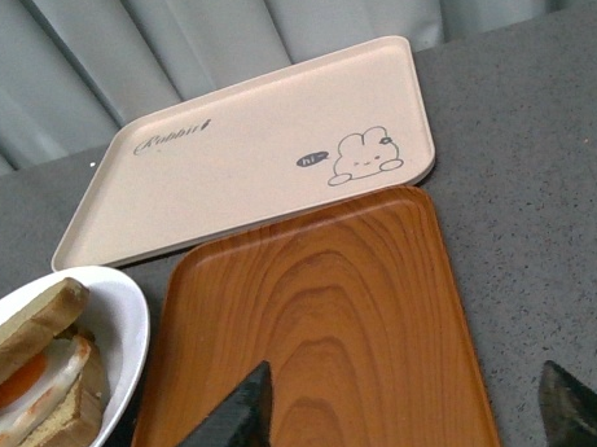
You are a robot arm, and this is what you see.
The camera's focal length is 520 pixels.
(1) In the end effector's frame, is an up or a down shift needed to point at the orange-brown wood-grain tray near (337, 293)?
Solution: Down
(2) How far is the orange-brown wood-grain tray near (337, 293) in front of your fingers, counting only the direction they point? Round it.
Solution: 9 inches
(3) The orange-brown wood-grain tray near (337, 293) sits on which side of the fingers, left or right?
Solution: Left
